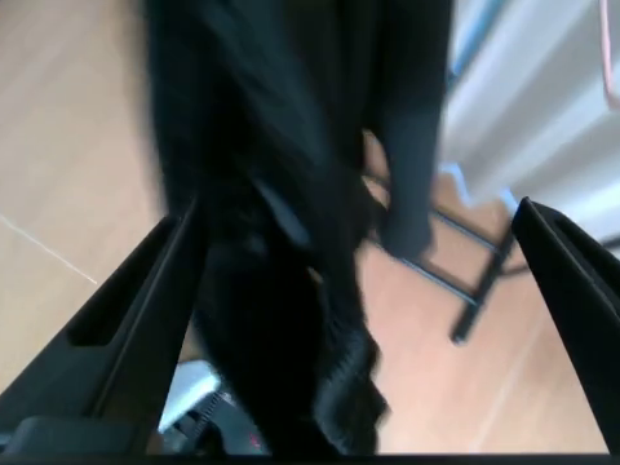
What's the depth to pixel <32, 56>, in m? 1.357 m
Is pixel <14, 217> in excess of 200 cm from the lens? No
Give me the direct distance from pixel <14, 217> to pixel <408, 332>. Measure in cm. 116.8 cm
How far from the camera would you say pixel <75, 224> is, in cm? 124.2 cm
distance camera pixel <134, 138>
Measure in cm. 128.8 cm
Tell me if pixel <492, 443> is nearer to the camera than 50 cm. No
